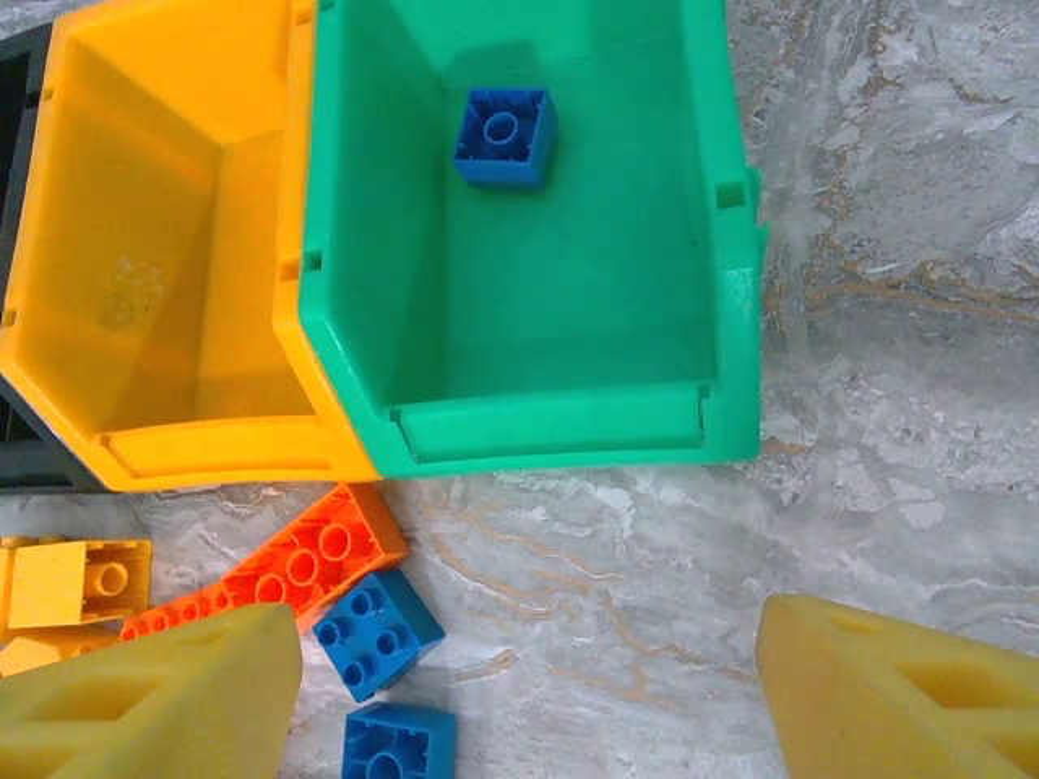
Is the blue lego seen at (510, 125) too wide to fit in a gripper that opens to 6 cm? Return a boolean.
False
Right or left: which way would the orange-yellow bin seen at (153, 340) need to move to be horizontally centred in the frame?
right
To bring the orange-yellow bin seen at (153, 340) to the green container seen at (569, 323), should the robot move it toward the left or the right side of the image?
right
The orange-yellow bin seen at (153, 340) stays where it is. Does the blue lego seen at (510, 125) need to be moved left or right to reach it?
left
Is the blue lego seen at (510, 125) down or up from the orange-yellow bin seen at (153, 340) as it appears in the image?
up
